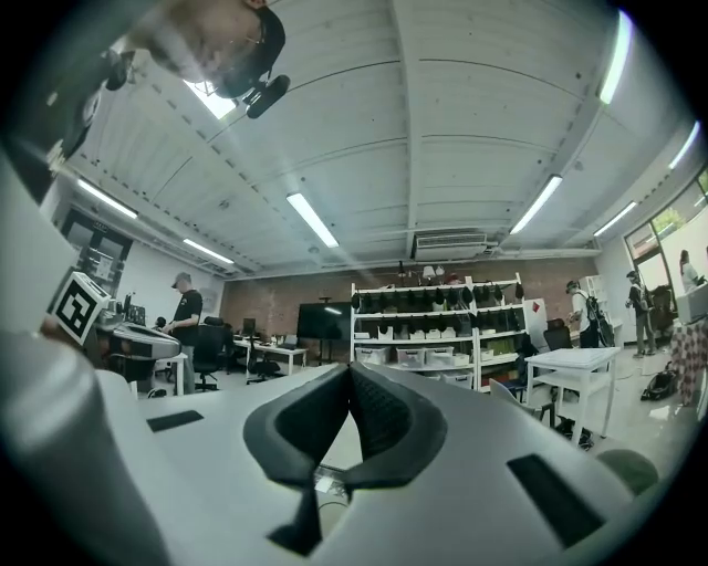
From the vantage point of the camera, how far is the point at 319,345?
11.207 ft

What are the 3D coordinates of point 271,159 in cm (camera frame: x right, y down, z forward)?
(-90.1, -136.4, 154.4)

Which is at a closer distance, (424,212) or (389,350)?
(424,212)

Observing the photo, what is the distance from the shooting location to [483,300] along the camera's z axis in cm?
229.3

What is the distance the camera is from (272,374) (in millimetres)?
3267

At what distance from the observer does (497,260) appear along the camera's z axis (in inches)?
113.95

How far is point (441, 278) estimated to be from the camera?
2701 mm

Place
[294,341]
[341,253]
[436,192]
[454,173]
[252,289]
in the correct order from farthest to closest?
[252,289], [341,253], [294,341], [436,192], [454,173]

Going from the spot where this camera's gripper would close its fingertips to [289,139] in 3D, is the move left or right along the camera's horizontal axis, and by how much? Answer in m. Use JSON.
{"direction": "left", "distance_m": 0.621}

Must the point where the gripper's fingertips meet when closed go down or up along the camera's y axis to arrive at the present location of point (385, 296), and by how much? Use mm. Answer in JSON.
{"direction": "down", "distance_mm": 218}

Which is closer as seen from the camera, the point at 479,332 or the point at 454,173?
the point at 454,173

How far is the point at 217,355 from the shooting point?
78.15 inches

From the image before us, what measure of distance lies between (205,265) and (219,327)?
2.78m

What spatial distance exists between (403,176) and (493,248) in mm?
2392

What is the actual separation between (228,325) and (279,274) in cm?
178.4

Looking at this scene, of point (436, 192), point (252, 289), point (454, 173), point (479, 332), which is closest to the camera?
point (454, 173)

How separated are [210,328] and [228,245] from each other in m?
2.06

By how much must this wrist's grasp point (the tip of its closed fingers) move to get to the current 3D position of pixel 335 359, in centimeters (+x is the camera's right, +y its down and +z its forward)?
(-31.4, 153.9, 307.6)

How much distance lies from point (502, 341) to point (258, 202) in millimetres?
4373

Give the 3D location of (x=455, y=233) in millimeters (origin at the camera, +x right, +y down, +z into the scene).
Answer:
(1792, -815, 2587)

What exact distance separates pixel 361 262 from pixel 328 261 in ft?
2.72

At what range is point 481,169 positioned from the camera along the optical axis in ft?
4.90

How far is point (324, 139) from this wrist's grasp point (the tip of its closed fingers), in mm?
1949

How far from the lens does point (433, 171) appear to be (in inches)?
65.90

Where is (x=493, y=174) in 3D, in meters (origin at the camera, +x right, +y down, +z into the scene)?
(1.766, -1.327, 1.499)

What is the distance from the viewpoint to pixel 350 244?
340.9 cm
